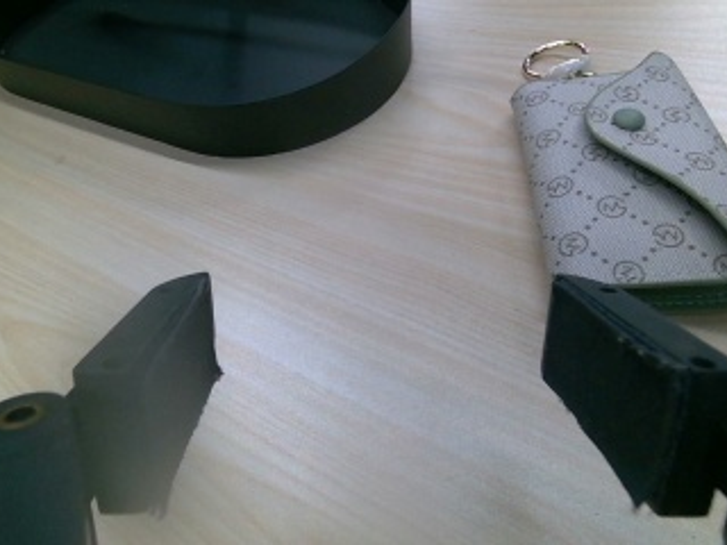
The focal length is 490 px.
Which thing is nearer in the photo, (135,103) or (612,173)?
(612,173)

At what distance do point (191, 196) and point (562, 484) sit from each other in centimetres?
17.9

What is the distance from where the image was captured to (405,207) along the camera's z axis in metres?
0.20

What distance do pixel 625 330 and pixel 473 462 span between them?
7.8cm

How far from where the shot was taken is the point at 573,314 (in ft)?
0.30

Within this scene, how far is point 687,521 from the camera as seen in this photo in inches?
4.21

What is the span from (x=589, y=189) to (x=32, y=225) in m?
0.23

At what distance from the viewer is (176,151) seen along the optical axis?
9.33 inches

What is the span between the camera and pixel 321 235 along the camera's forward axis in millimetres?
195

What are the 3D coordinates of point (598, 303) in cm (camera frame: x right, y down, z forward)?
(4.0, 0.5, 8.6)

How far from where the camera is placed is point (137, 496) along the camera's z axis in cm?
6.9

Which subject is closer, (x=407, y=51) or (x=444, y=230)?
(x=444, y=230)

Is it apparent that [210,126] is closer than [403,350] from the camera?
No

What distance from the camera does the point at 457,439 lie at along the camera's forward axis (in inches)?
5.71

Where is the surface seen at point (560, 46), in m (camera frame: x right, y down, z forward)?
(0.097, -0.112, 0.249)

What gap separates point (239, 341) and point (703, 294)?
14.8 centimetres

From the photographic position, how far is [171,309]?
82 mm
